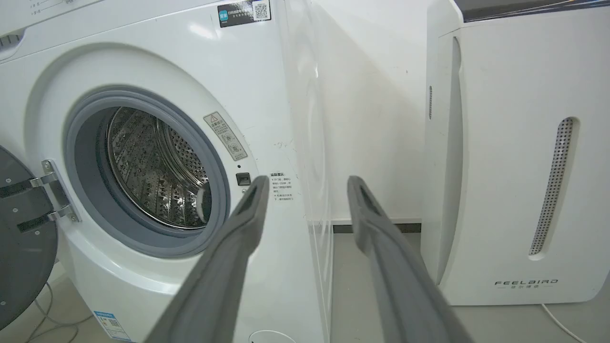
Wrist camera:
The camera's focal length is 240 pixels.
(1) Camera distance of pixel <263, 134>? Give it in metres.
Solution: 0.331m
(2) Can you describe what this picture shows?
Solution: Two dark gripper fingers point toward a white front-loading washing machine with its round door open, next to another white appliance against a white wall.
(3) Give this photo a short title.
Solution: Open washing machine beside a white appliance
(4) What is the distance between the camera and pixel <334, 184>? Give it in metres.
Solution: 0.916m
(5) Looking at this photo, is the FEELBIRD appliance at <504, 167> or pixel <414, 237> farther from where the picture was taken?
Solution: pixel <414, 237>
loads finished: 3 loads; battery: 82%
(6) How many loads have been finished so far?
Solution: 3 loads
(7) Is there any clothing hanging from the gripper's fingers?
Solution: No, they're empty.
